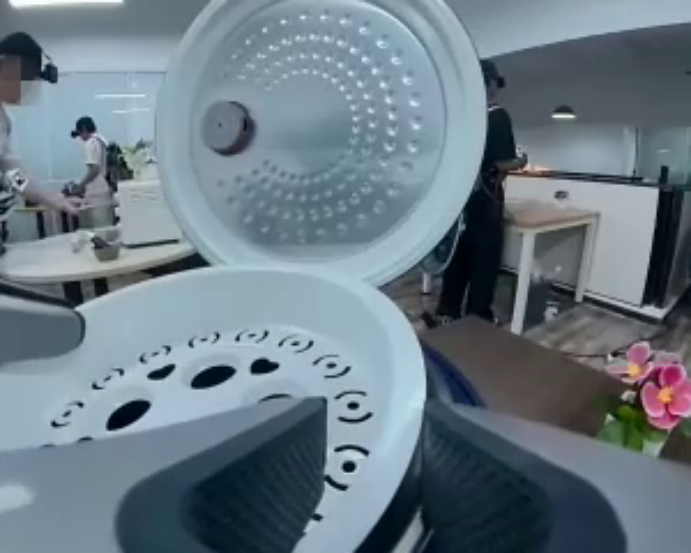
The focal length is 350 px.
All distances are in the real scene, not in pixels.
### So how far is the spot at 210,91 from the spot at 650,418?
48.6cm

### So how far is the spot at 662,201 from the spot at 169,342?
277.4cm

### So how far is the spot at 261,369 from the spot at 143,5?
563.9cm

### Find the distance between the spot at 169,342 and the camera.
20.8cm

